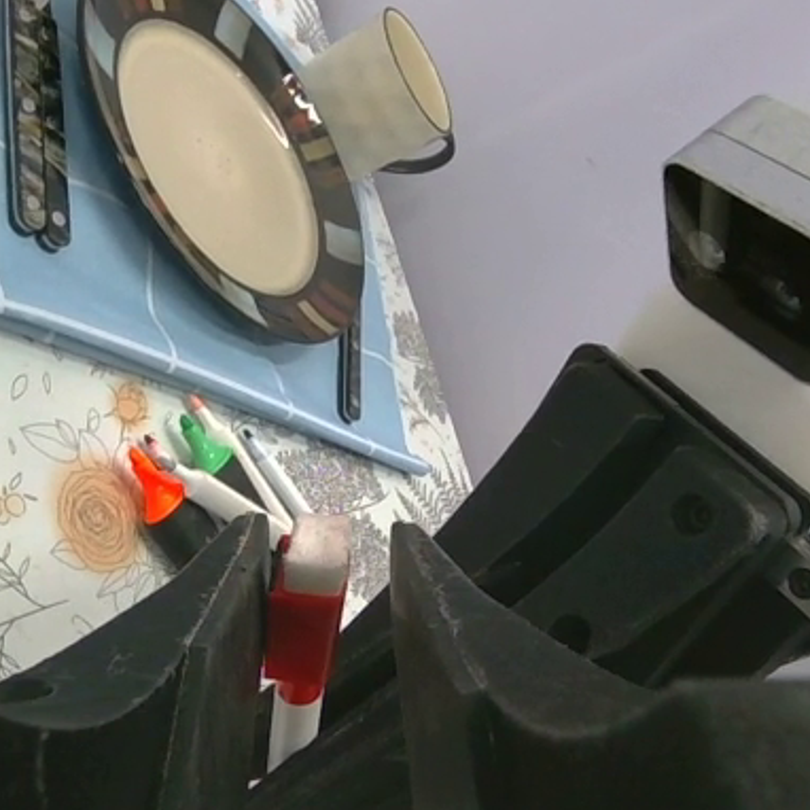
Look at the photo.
### Along the line the hand is pointing, how far ahead of the fingertips does the slim white pen @ x=278, y=480 lie, in cm? Format: JSON
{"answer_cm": 16.3}

### The gripper needs to line up with the slim white pen @ x=278, y=480; what side-to-side move does that take, in cm? Format: JSON Count right as positive.
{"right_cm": -2.7}

